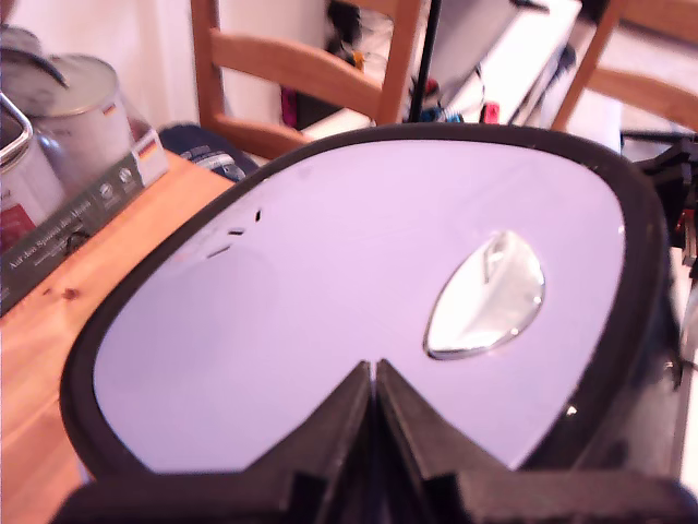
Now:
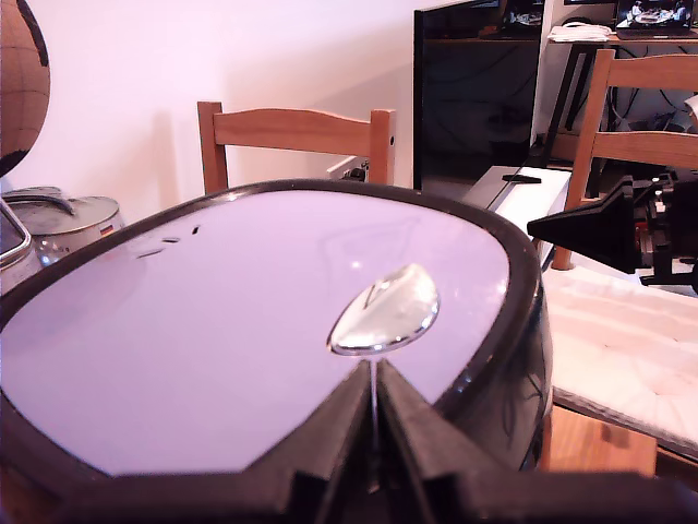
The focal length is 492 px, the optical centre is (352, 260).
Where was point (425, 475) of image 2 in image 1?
on the gripper
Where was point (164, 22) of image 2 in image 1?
out of view
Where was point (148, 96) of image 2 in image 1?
out of view
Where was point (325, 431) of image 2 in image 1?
on the gripper
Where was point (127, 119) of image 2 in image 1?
out of view
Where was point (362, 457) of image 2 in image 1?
on the gripper
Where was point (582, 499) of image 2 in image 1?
on the gripper
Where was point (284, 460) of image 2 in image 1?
on the gripper
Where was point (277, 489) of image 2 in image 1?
on the gripper
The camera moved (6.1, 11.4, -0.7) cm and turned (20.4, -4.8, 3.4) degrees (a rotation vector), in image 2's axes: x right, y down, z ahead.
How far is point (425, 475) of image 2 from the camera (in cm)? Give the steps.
In image 1: it moves with the camera, so can't triangulate
Depth ≈ 7.6 cm
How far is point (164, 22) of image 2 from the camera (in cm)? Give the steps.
In image 1: out of view, so can't triangulate
Depth ≈ 80.4 cm
